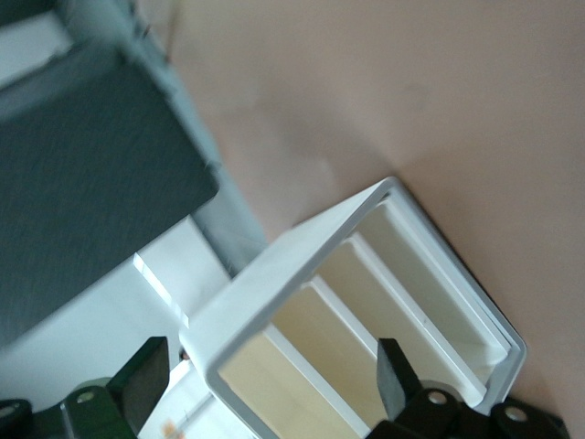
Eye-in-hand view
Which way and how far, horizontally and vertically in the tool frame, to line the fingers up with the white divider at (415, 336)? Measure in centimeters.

15.4 centimeters right; 9.5 centimeters down

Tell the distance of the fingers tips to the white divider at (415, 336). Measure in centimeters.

approx. 30.9 centimeters

